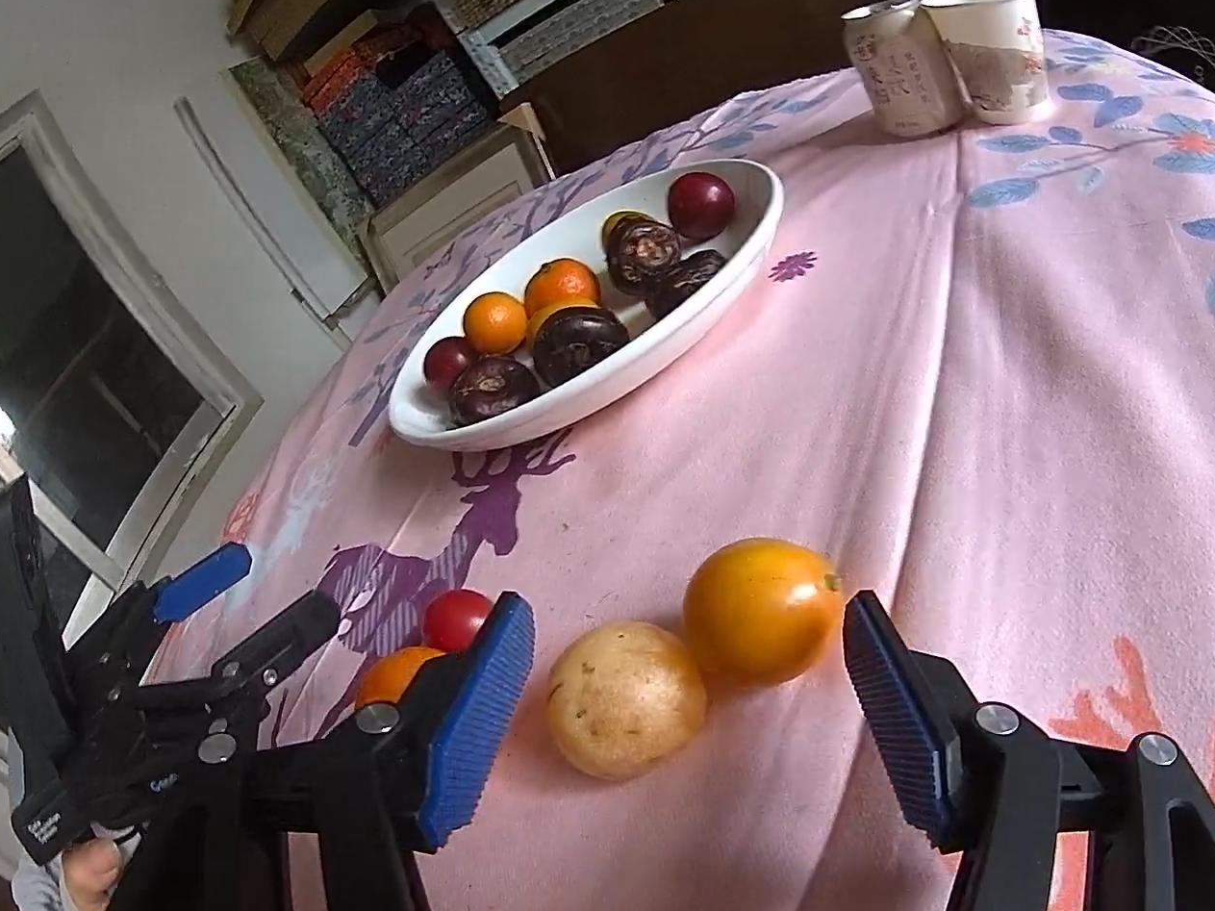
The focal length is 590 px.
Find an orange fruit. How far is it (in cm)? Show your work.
Pixel: (762, 611)
Edge pixels: (763, 538), (763, 686)
Apparent size = 686 - 538 = 148 px
True size ≈ 3.5 cm
Depth = focal length × true size / apparent size = 590 × 3.5 / 148 = 14.0 cm
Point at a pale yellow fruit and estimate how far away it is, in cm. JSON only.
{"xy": [627, 700], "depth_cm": 12.9}
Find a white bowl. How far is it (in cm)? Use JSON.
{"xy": [746, 258], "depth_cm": 23.7}
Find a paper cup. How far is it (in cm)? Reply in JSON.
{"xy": [991, 51], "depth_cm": 24.8}
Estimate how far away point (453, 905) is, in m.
0.128
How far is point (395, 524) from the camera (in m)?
0.295
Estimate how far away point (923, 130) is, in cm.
32.0
